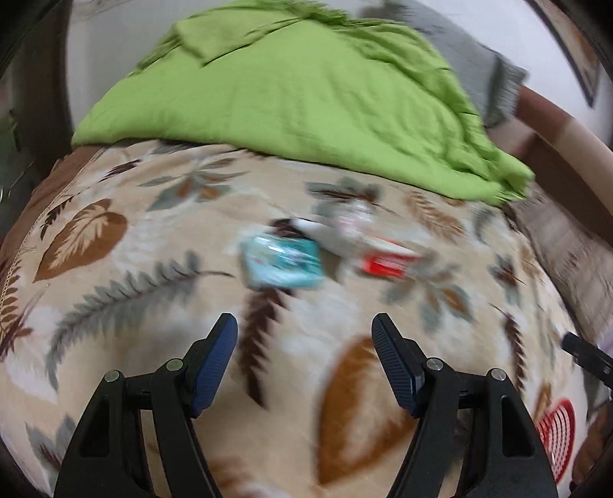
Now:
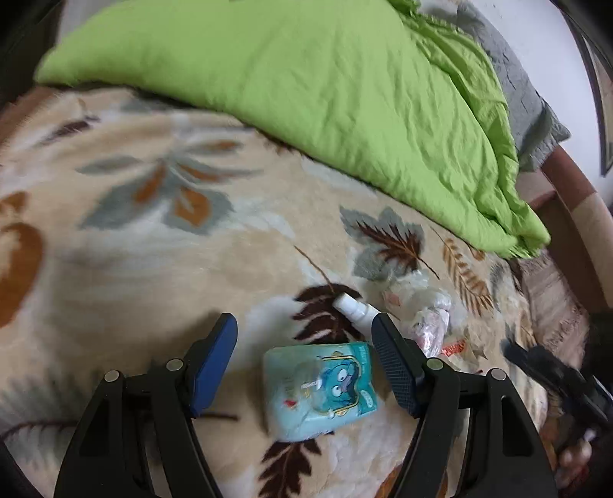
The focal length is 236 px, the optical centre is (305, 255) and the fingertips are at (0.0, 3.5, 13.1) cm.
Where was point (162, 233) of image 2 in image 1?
[195, 205]
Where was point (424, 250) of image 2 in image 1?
[381, 199]
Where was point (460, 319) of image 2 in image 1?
[423, 242]
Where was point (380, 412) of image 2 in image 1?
[340, 292]
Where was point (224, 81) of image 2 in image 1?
[216, 122]
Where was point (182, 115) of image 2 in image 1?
[196, 150]
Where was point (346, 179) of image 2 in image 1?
[310, 165]
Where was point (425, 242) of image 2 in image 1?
[383, 194]
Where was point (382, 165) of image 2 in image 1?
[335, 150]
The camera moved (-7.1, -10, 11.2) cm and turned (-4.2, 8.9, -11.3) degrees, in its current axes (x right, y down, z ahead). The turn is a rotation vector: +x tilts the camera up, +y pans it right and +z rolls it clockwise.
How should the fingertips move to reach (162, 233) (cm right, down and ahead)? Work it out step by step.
Match in image 1: (195, 205)
Lens distortion: too large to triangulate
Depth by eye ≈ 13.7 cm
Right of the camera ≈ -9.6 cm
Down from the camera ≈ -1.4 cm
Offset = (right, down, depth) - fingertips = (-9.6, -1.4, 13.7) - (0.0, 3.5, 13.1) = (-9.6, -4.9, 0.6) cm
Is that point where the fingertips would close? no
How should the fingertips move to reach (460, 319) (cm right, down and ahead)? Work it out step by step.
Match in image 1: (423, 242)
Lens distortion: too large to triangulate
Depth by eye ≈ 25.9 cm
Right of the camera ≈ 20.9 cm
Down from the camera ≈ 8.7 cm
Offset = (right, down, depth) - fingertips = (20.9, 8.7, 25.9) - (0.0, 3.5, 13.1) = (20.9, 5.2, 12.8) cm
Is that point where the fingertips would close? no
